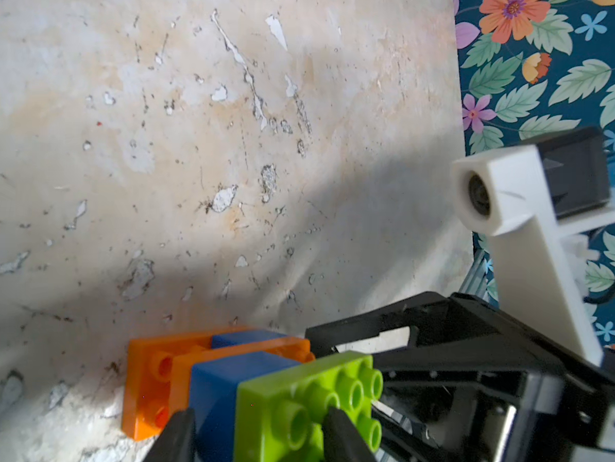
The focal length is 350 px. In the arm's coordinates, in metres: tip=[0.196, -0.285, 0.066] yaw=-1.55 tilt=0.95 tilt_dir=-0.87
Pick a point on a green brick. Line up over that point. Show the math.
Green brick: pixel (284, 400)
Where the gripper would land: (261, 427)
Offset right in the image ≈ -0.007 m (measured parallel to the ground, though from here the point appears right of the landing spot)
Offset up in the image ≈ 0.012 m
Image right, in the arm's axes = (cos(yaw), sin(yaw)) = (cos(-1.55), sin(-1.55)) = (0.021, -1.000)
Image up, in the arm's axes = (-sin(yaw), cos(yaw)) = (1.000, 0.021)
Move = offset right · image right + offset up · image up = -0.007 · (0.021, -1.000) + 0.012 · (1.000, 0.021) = (0.012, 0.007) m
New position = tip + move = (0.196, -0.285) + (0.012, 0.007) = (0.208, -0.278) m
Distance to move = √(0.012² + 0.007²) = 0.014 m
Lined up before the move (within 0.02 m)? 0.014 < 0.02, so yes
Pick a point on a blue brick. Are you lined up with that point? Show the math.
Blue brick: pixel (219, 398)
Where the gripper would land: (261, 427)
Offset right in the image ≈ -0.015 m
Offset up in the image ≈ 0.011 m
Image right, in the arm's axes = (cos(yaw), sin(yaw)) = (cos(-1.55), sin(-1.55)) = (0.021, -1.000)
Image up, in the arm's axes = (-sin(yaw), cos(yaw)) = (1.000, 0.021)
Move = offset right · image right + offset up · image up = -0.015 · (0.021, -1.000) + 0.011 · (1.000, 0.021) = (0.011, 0.015) m
New position = tip + move = (0.196, -0.285) + (0.011, 0.015) = (0.207, -0.270) m
Distance to move = √(0.011² + 0.015²) = 0.019 m
Lined up (within 0.02 m)? 0.019 < 0.02, so yes
